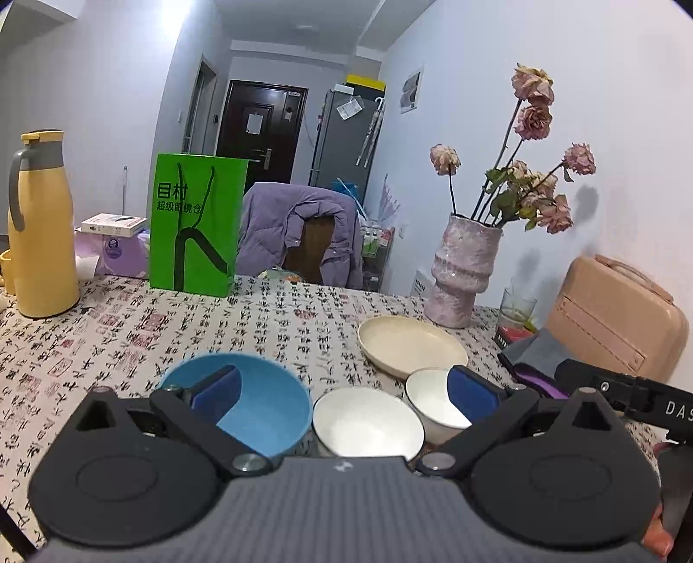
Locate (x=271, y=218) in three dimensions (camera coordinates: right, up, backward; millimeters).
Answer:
(-292, 279, -1250)

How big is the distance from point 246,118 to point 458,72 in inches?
148.07

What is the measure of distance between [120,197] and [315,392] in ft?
9.460

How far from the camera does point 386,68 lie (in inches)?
114.51

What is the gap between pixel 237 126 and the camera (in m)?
4.251

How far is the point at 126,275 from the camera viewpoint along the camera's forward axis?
1.962 feet

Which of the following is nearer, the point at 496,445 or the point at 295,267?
the point at 496,445

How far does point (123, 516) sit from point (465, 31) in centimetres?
211.1

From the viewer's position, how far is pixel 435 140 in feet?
5.586

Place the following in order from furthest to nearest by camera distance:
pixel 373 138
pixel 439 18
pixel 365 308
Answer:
1. pixel 373 138
2. pixel 439 18
3. pixel 365 308

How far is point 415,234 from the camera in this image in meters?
1.864

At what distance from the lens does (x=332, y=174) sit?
10.045ft

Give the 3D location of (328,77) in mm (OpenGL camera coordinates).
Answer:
(-249, 3186, -4137)

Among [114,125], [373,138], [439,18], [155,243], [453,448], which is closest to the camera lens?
[453,448]

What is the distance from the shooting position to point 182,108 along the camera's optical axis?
2645 mm

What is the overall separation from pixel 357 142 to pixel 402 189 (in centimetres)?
114.0

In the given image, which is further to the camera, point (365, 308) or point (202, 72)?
point (202, 72)

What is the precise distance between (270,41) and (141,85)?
2.419 meters

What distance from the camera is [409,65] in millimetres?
2217

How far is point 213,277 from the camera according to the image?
23.86 inches

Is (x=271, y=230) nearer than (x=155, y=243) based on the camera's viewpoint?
No

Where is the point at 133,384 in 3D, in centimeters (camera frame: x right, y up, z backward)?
(-27.1, -12.4, -33.8)

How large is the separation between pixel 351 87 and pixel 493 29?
194.7cm
